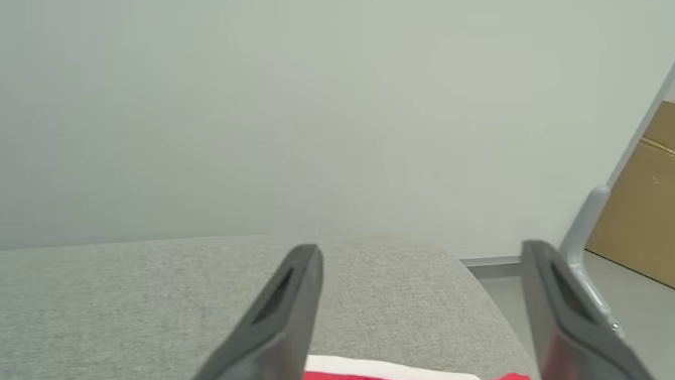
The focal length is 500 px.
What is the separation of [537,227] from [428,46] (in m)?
0.428

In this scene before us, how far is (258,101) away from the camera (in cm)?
60.6

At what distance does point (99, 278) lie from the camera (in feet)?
1.140

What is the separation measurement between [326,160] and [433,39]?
20.8 centimetres

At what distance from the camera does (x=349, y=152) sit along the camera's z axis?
0.678 meters

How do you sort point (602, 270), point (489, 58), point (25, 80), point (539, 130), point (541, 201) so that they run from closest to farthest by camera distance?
point (25, 80) < point (489, 58) < point (539, 130) < point (541, 201) < point (602, 270)

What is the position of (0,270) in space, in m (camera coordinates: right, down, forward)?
(-0.219, 0.053, 0.346)

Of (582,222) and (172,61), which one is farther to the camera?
(582,222)

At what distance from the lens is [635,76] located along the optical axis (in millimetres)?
706

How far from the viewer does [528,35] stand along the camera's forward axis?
62.9 centimetres

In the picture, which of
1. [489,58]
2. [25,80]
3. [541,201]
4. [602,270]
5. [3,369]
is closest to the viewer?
[3,369]

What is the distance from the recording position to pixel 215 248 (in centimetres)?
39.6

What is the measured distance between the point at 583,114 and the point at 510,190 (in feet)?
0.530

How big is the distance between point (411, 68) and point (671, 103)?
23.22 inches

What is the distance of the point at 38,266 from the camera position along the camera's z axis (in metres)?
0.355

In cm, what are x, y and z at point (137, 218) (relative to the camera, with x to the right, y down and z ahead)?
(-25.3, 3.7, 66.8)

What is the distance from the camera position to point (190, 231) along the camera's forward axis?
0.693m

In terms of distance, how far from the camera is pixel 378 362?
11.42 inches

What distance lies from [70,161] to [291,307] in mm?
593

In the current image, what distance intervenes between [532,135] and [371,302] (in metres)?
0.485

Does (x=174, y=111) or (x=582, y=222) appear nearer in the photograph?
(x=174, y=111)

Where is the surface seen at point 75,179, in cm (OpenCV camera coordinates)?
(-30.3, -1.1, 61.5)

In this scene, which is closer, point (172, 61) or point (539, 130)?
point (172, 61)
